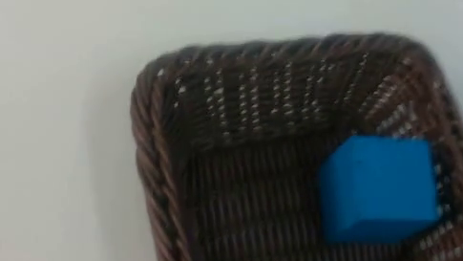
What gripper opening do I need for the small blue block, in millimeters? 68 mm
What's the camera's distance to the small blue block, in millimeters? 327 mm
